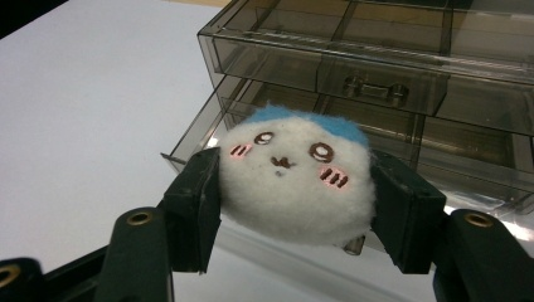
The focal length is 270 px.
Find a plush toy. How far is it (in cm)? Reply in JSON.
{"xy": [297, 186], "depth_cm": 8.4}
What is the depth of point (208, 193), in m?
0.078
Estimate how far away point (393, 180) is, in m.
0.078
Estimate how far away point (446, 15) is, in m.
0.202
